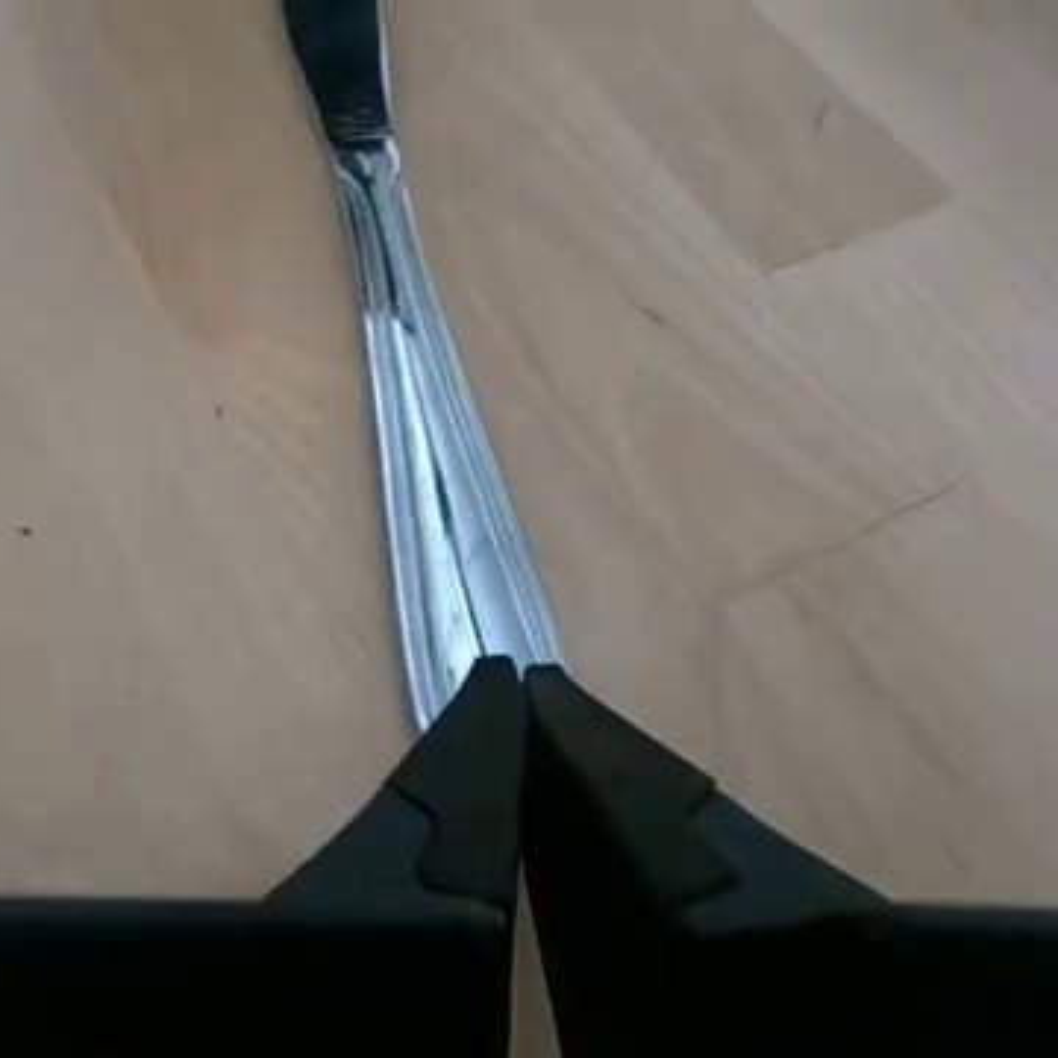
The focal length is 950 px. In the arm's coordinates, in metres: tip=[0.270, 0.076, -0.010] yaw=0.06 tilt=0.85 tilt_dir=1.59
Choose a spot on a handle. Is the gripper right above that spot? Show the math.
Handle: pixel (430, 515)
Where the gripper would land: (515, 705)
Error right in the image ≈ -0.011 m
Error up in the image ≈ 0.025 m
Image right, in the arm's axes = (cos(yaw), sin(yaw)) = (cos(0.06), sin(0.06)) = (0.998, 0.060)
Image up, in the arm's axes = (-sin(yaw), cos(yaw)) = (-0.060, 0.998)
Move = error right * image right + error up * image up = -0.011 * (0.998, 0.060) + 0.025 * (-0.060, 0.998) = (-0.012, 0.024) m
Target = tip + move = (0.270, 0.076) + (-0.012, 0.024) = (0.258, 0.100) m
Distance to move = sqrt((-0.012)^2 + 0.024^2) = 0.027 m
Lined up (within 0.02 m)? 0.027 >= 0.02, so no
